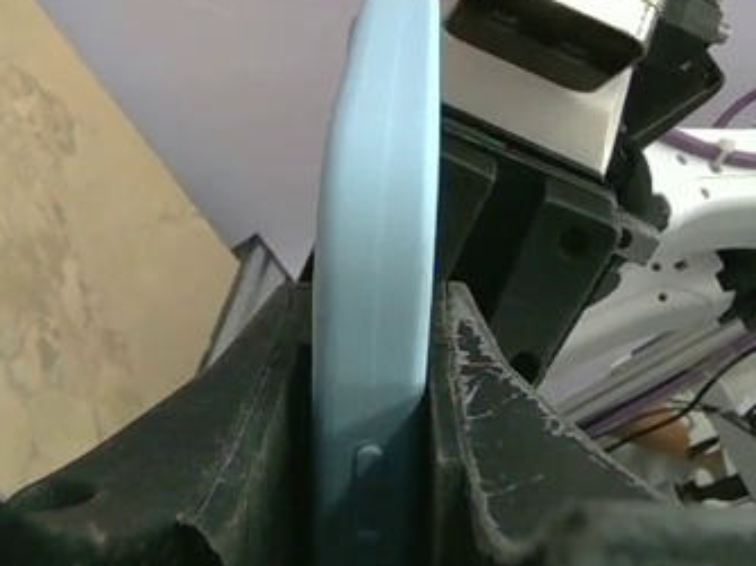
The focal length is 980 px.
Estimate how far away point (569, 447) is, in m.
0.084
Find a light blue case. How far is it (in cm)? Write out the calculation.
Location: (374, 247)
Opposite edges: (313, 329), (429, 334)
Size in the image = √((429 − 313)² + (334 − 329)²) = 116 px
Physical size ≈ 1.2 cm
Depth = focal length × physical size / size in the image = 980 × 1.2 / 116 = 10.1 cm
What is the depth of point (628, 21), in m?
0.220
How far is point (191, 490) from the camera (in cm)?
7.2
